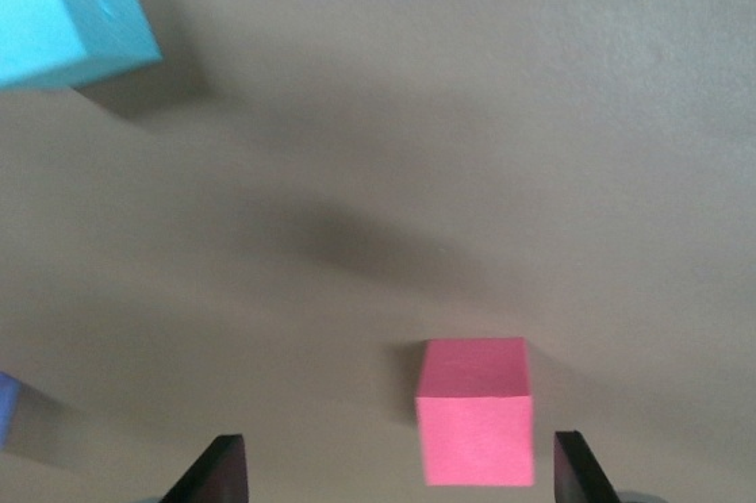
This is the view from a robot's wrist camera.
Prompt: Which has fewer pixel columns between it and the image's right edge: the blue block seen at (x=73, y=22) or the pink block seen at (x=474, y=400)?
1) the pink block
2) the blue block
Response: 1

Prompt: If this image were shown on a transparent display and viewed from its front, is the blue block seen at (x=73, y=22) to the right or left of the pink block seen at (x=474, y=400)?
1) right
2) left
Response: 2

